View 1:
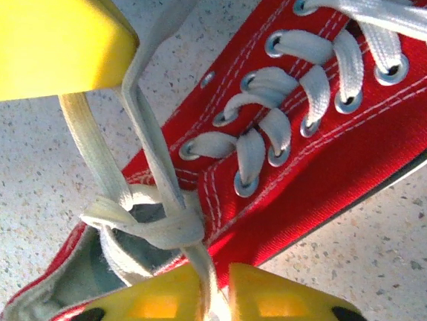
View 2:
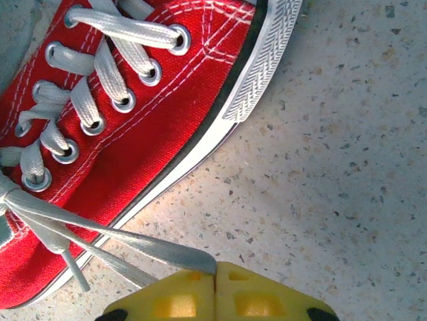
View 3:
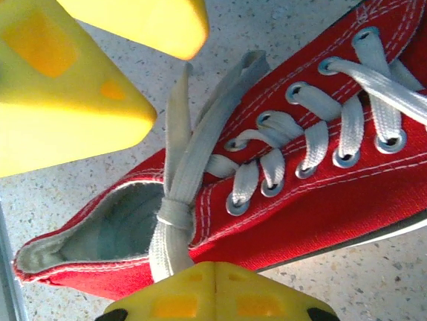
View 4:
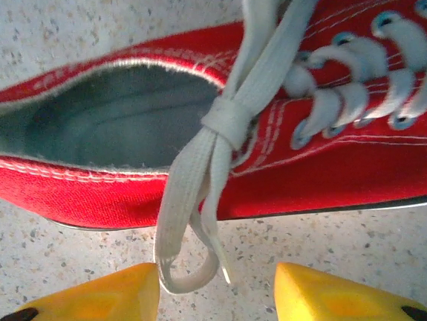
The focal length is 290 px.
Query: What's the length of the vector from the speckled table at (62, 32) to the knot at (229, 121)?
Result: 12.7 cm
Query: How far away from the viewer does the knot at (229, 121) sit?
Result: 6.8 cm
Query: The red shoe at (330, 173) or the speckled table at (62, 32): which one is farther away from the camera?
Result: The speckled table
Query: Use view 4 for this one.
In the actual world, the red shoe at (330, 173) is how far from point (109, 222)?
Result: 8.1 cm
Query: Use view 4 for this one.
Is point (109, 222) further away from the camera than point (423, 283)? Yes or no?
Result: No
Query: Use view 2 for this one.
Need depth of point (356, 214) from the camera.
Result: 12.0 cm
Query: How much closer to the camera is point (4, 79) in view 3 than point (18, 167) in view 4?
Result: 3.5 cm
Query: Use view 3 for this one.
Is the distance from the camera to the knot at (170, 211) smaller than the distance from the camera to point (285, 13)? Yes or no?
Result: Yes
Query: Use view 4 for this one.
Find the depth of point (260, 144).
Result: 7.3 cm
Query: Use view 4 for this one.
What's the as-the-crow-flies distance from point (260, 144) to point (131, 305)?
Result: 4.9 cm
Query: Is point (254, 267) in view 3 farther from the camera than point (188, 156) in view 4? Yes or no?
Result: Yes
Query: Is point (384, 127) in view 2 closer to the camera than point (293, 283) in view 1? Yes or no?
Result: No
